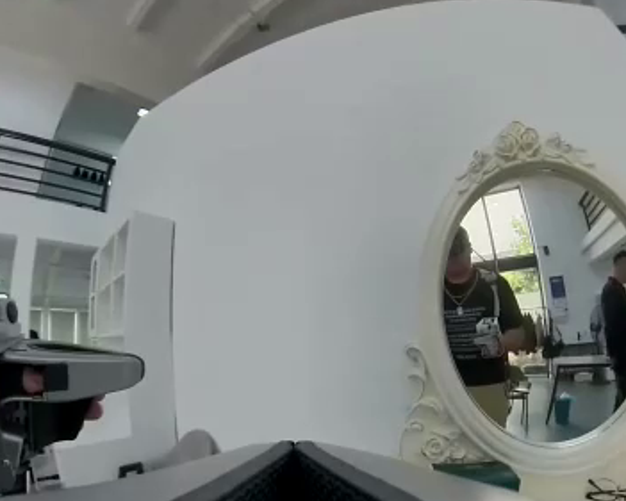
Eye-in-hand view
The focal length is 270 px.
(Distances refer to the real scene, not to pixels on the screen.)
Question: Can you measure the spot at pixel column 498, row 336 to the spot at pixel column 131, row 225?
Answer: About 57.3 in

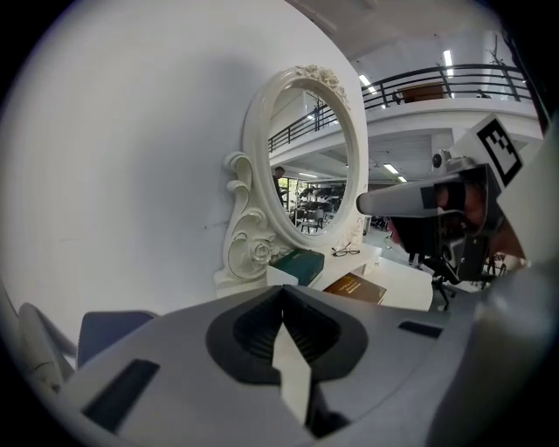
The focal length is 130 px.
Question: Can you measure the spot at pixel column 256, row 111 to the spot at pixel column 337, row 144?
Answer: About 132.1 in

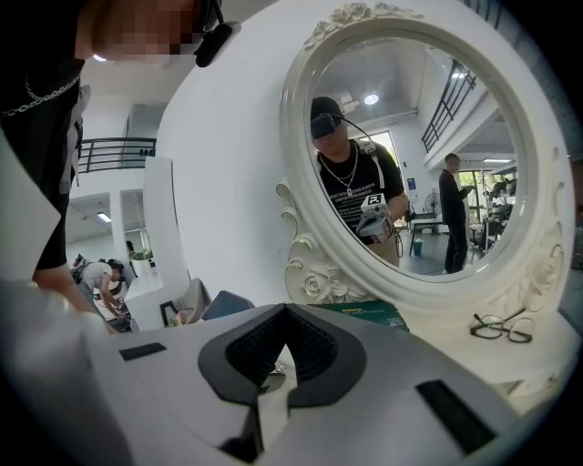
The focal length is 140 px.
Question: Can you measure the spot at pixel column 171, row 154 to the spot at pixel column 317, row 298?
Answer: About 60.8 in

